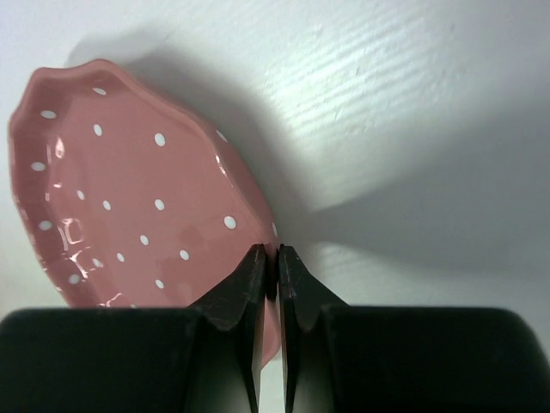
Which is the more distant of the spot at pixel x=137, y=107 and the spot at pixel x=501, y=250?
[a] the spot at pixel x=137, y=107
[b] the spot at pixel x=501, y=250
a
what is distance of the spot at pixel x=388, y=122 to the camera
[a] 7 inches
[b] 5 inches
b
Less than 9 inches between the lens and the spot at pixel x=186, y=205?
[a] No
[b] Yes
b
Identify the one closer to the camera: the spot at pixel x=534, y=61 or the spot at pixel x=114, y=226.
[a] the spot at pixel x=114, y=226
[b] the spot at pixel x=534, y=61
b
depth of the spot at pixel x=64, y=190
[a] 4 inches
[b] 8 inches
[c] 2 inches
b
